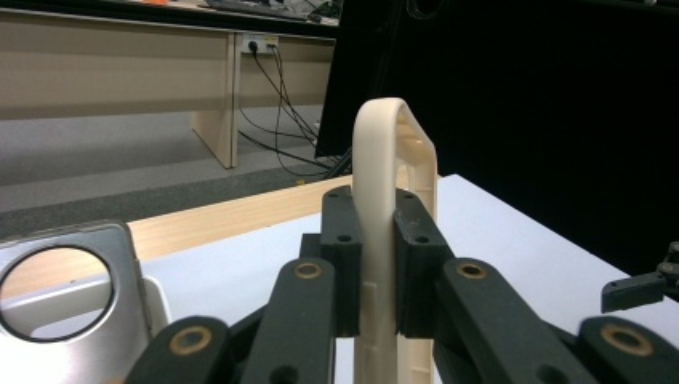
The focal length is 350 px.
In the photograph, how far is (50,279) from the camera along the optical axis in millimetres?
341

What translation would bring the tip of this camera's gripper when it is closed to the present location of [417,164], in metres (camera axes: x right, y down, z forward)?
(0.022, -0.019, 0.027)

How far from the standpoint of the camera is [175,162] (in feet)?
5.810

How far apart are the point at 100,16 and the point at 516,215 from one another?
1.314 m

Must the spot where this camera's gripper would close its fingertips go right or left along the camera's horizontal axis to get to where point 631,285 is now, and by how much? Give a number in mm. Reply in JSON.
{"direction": "right", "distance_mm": 192}

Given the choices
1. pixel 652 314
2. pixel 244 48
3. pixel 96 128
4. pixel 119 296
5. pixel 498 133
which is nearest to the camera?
pixel 119 296

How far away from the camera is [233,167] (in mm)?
1816

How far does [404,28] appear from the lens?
4.281 feet

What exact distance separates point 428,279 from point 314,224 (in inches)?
14.94

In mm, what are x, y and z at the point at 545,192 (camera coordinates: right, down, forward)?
(605, 1, 1015)

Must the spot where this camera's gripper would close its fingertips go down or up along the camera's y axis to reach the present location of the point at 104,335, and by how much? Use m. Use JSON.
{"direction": "down", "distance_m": 0.075}

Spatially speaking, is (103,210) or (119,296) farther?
(103,210)

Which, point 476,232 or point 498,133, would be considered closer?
point 476,232

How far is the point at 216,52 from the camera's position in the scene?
1.466 meters

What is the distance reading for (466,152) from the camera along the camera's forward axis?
120.6cm

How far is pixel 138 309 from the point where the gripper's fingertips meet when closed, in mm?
175

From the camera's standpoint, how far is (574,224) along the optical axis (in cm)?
96.8

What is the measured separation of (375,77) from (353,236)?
1.444m

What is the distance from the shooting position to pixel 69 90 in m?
1.280

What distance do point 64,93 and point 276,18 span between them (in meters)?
0.842

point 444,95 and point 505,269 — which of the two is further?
point 444,95

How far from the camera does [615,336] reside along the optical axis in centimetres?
5.4

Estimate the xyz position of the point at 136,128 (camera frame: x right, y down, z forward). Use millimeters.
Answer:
(-1172, -370, 2001)

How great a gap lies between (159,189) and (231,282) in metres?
1.399

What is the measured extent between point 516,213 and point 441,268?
1.841ft

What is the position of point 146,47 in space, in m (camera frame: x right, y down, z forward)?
(-0.739, -0.559, 1.324)

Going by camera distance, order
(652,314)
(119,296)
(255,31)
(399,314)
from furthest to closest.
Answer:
(255,31) > (652,314) > (119,296) > (399,314)
